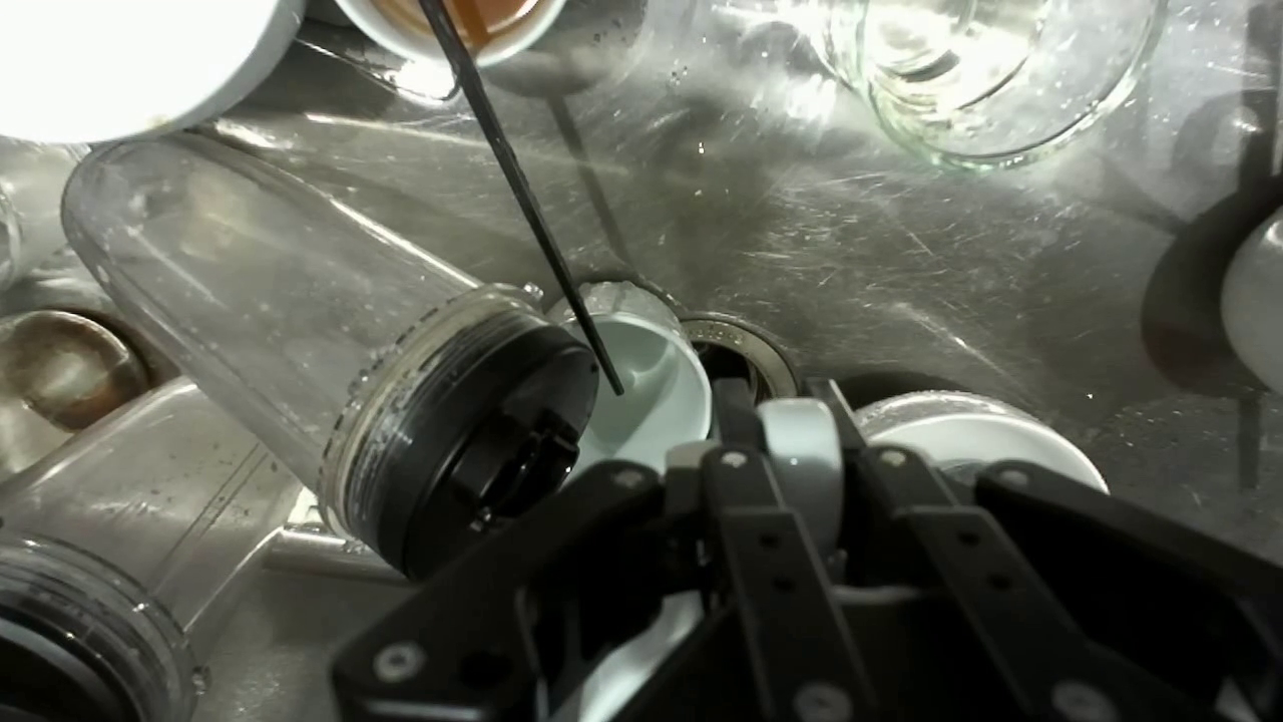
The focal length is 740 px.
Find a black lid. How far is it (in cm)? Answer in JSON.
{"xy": [487, 457], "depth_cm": 21.8}
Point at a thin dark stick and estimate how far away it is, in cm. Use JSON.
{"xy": [443, 38], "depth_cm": 24.6}
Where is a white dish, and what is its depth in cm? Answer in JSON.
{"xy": [122, 68], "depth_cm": 23.9}
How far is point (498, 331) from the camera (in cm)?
23.3
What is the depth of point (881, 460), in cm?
12.7
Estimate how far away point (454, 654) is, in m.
0.08
